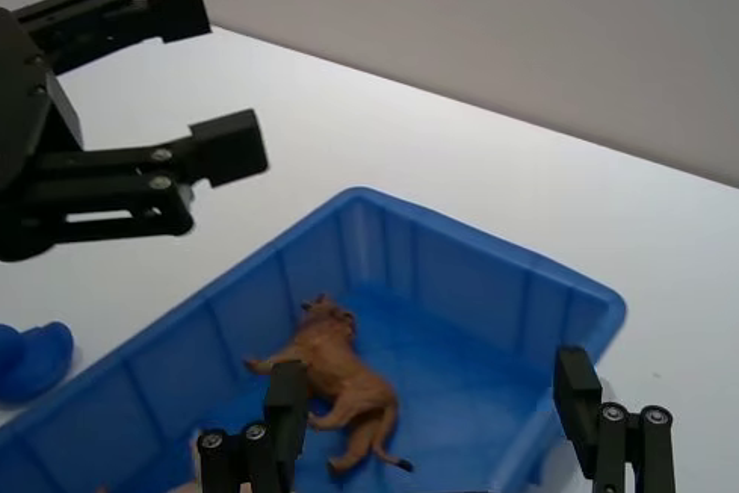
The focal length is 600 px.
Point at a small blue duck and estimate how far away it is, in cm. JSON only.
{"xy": [17, 365], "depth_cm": 31.9}
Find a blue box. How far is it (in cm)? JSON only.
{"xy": [464, 315], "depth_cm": 35.4}
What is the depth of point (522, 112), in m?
0.579
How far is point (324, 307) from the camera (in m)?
0.340
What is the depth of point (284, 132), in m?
0.567
